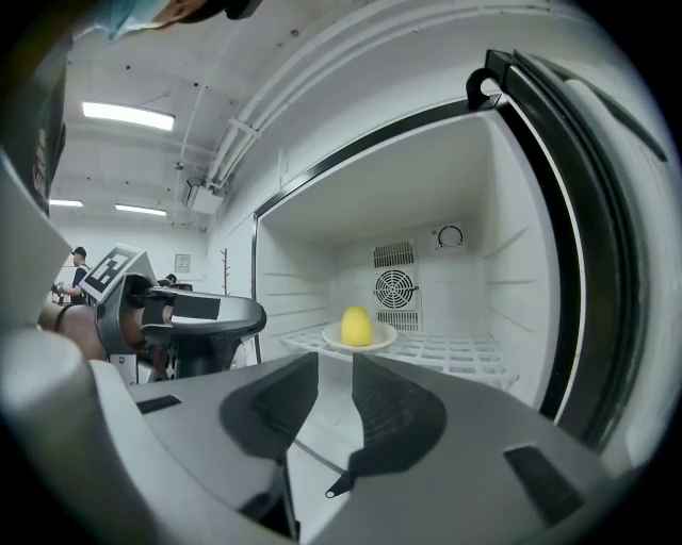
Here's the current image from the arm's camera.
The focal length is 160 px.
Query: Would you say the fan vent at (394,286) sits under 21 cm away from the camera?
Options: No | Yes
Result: No
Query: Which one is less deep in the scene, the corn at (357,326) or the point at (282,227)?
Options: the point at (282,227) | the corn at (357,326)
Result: the corn at (357,326)
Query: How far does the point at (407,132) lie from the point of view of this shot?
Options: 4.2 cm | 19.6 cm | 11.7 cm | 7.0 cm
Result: 11.7 cm
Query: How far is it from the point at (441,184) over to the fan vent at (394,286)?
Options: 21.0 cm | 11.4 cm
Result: 21.0 cm
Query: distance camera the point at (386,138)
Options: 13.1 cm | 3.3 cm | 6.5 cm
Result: 13.1 cm
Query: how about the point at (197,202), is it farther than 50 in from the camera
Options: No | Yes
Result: Yes
